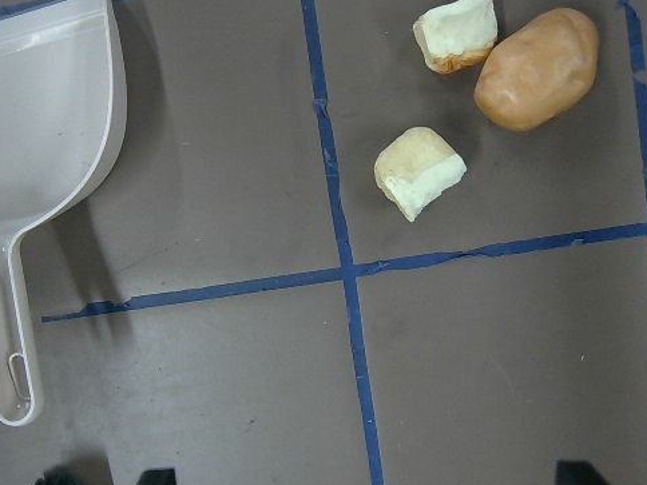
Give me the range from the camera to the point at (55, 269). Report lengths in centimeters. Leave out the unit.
49.5
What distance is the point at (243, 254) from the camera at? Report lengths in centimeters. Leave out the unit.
49.0
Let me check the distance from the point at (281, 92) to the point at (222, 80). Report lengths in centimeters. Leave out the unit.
4.6
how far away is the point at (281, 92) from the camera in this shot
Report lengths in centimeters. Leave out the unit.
48.0
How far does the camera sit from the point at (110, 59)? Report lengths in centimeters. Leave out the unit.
45.3
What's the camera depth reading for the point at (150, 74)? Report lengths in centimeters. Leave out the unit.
48.1
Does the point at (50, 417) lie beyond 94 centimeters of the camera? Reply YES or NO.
NO
